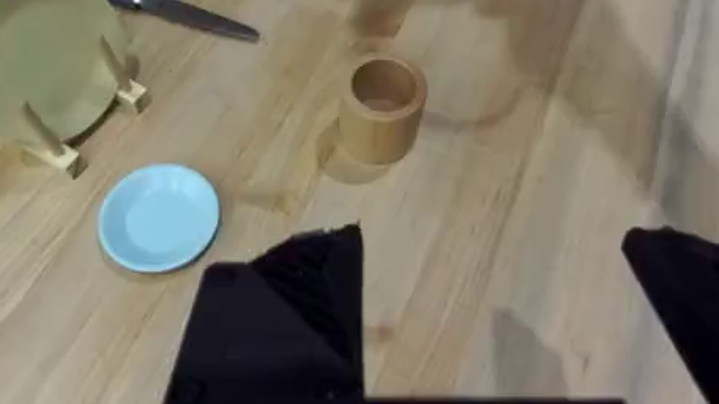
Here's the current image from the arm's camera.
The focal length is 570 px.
Would the light blue plate at pixel column 160, row 205 go between two walls 6 in apart? -> yes
what depth is the light blue plate at pixel column 160, row 205 at -> 15.6 in
